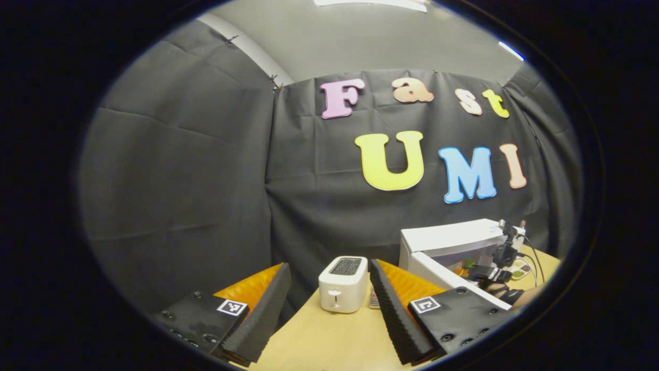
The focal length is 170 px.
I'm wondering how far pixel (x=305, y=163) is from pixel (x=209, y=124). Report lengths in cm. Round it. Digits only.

54

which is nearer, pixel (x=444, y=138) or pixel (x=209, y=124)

pixel (x=209, y=124)

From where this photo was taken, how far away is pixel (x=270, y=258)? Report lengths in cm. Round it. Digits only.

78

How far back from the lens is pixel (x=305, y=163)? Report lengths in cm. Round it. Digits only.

88

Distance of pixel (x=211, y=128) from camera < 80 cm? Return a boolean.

true

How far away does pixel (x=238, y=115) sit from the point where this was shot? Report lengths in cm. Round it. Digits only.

70

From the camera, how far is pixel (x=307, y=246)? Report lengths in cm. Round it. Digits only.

83

